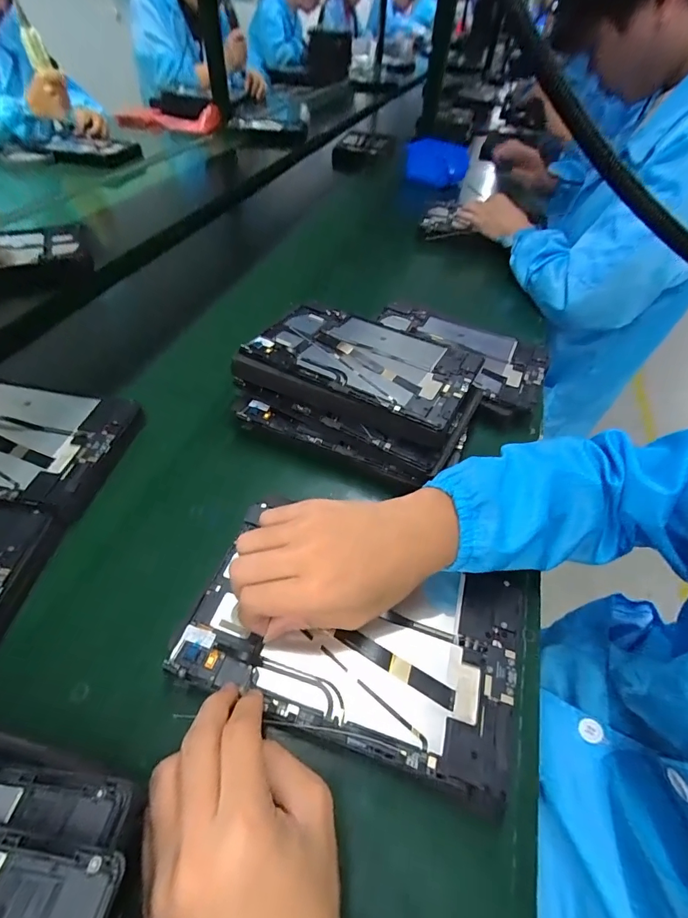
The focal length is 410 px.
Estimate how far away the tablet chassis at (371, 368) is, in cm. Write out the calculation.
Edge pixels: (241, 344), (453, 420)
Real size ≈ 25.8 cm
Size in pixels = √((453 − 241)² + (420 − 344)²) = 225 px
Depth = focal length × real size / size in pixels = 410 × 25.8 / 225 = 47.0 cm
